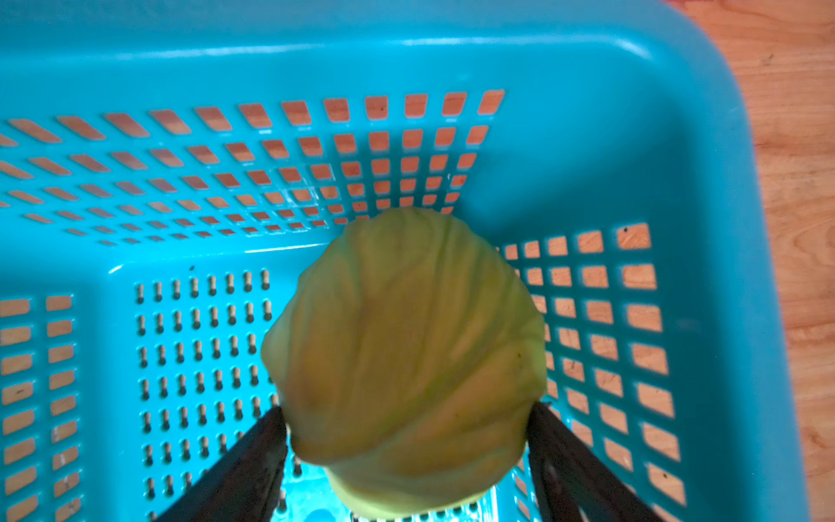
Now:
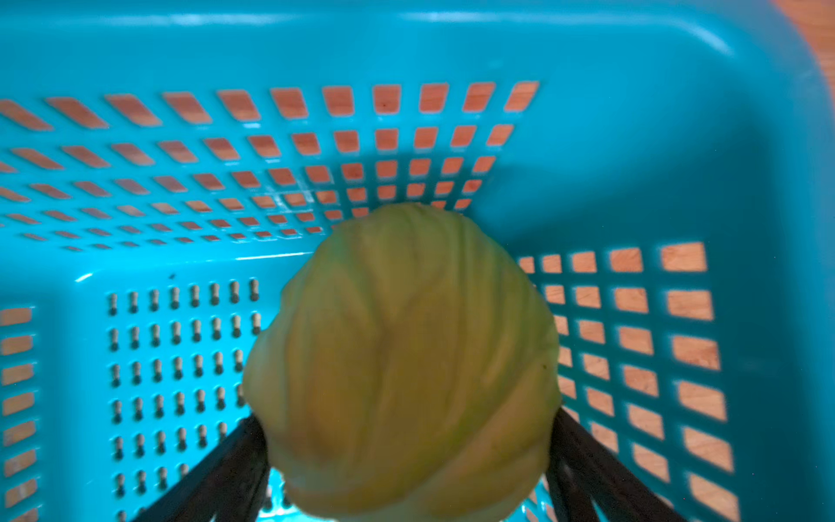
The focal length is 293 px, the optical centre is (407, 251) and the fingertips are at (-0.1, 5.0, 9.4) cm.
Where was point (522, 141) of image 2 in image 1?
[500, 136]
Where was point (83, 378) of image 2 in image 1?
[115, 360]
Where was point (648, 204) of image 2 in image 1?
[605, 192]
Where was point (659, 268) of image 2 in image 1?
[616, 247]
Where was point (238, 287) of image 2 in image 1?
[250, 277]
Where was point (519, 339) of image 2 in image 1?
[491, 325]
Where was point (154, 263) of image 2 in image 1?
[176, 255]
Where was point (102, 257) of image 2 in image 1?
[131, 250]
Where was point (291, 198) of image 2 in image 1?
[298, 194]
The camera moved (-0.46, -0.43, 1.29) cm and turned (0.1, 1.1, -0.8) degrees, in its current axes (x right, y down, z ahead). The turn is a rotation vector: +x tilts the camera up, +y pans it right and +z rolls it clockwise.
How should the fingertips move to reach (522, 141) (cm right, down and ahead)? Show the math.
Match in image 1: (500, 136)
Lens distortion: small
With the camera's turn undone = (500, 136) rotated by (-0.1, -1.1, 0.8) degrees = (495, 139)
Parallax in x = 495 - 522 = -27 px
Pixels from centre = 495 - 407 = 88 px
Depth = (focal length × move right - pixels from centre × move ahead) / parallax = (293 × (-0.46) - 88 × 1.29) / (-27) = (-134.78 - 113.52) / (-27) = -248.3 / (-27) = 9.2 cm
Right of the camera ≈ 3.6 cm
Down from the camera ≈ -3.3 cm
Offset = (right, down, depth) - fingertips = (3.6, -3.3, 9.2) - (-0.1, 5.0, 9.4) = (3.7, -8.3, -0.2) cm
If I closed now, would that point be between the fingertips? no
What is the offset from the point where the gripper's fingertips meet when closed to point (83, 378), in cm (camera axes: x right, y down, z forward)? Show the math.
Match in image 1: (115, 360)
Lens distortion: small
With the camera's turn undone = (115, 360) rotated by (-0.1, -1.1, 0.8) degrees = (102, 359)
Parallax in x = 102 - 83 = 19 px
Pixels from centre = 102 - 407 = -305 px
Depth = (focal length × move right - pixels from centre × move ahead) / parallax = (293 × (-0.46) - (-305) × 1.29) / 19 = (-134.78 - (-393.45)) / 19 = 258.67 / 19 = 13.6 cm
Right of the camera ≈ -15.1 cm
Down from the camera ≈ 5.6 cm
Offset = (right, down, depth) - fingertips = (-15.1, 5.6, 13.6) - (-0.1, 5.0, 9.4) = (-15.0, 0.6, 4.2) cm
If I closed now, would that point be between the fingertips? no
